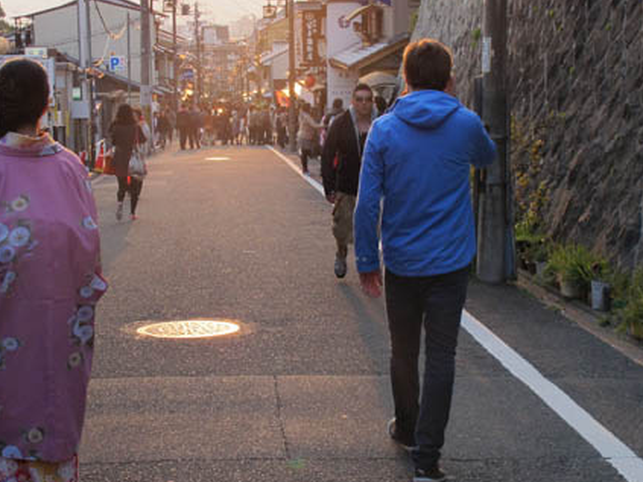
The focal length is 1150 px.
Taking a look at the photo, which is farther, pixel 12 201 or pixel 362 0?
pixel 362 0

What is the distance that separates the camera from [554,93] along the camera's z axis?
13.5 m

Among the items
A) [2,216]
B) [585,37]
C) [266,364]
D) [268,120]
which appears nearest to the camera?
[2,216]

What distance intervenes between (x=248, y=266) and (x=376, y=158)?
23.5 feet

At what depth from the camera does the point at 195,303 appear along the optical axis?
10.0 m

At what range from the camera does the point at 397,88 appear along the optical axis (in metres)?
30.5

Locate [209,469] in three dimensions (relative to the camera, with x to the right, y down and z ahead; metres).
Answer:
(-0.52, 1.06, 5.31)

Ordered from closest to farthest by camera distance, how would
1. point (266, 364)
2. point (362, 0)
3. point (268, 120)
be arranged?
point (266, 364)
point (362, 0)
point (268, 120)

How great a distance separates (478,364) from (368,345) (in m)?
0.86

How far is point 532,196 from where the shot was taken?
13.4 m

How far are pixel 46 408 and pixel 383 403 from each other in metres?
2.91

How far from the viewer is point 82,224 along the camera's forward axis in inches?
158

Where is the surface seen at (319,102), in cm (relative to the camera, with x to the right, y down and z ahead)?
(-8, -683, 5720)

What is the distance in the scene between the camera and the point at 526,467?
17.8 feet

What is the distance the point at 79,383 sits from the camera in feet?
13.5

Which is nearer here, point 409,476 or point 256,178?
point 409,476

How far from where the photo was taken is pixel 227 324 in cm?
901

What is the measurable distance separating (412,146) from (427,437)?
1.30 metres

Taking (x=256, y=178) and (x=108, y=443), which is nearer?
(x=108, y=443)

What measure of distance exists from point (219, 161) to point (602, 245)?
2486 centimetres

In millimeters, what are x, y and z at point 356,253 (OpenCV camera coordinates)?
(161, 56, 5357)

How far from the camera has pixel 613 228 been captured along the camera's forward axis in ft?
35.5

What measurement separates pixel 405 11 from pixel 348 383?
34.5 m
